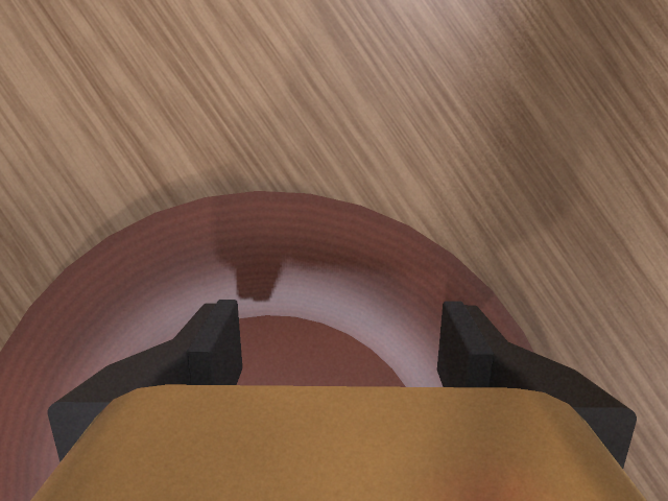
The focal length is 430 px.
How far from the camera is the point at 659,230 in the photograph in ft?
0.565

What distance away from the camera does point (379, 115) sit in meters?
0.172

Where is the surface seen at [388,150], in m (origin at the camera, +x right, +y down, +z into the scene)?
(0.022, -0.040, 0.172)

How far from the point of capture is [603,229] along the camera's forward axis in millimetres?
172

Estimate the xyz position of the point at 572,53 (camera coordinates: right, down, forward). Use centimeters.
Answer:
(9.5, -7.9, 17.3)

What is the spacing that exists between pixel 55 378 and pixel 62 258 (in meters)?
0.046

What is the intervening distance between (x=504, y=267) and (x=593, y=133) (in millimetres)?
64

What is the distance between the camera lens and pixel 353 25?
173mm

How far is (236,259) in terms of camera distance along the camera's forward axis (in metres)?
0.161

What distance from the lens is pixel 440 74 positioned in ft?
0.566

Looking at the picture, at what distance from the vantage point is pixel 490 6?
0.567 feet

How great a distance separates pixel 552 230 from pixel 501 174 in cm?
3.0

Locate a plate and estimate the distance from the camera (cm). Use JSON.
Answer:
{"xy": [287, 285], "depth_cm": 16.3}

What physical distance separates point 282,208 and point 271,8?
0.272 ft

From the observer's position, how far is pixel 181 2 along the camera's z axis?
17.3 centimetres
